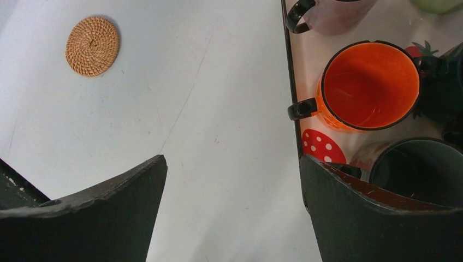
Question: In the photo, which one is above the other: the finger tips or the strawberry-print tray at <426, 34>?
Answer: The strawberry-print tray at <426, 34>.

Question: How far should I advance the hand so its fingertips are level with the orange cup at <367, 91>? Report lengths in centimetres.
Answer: 14.6 cm.

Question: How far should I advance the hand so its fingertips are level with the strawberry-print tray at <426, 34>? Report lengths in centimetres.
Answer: 20.0 cm.

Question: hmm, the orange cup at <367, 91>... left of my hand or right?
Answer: Right.

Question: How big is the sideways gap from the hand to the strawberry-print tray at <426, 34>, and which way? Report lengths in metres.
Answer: 0.244 m right.

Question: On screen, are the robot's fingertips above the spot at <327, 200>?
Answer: Yes.

